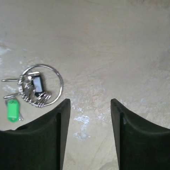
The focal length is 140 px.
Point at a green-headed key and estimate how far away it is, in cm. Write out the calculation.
Location: (12, 109)
Edges: (13, 98), (13, 122)
Apparent span = 122 - 98 = 24 px
Real span ≈ 5.0 cm
Distance from the camera = focal length × real span / apparent span = 140 × 5.0 / 24 = 29.2 cm
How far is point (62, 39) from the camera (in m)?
0.27
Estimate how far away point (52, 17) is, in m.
0.26
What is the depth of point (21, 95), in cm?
27.9
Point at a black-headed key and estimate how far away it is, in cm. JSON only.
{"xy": [37, 85], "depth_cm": 27.4}
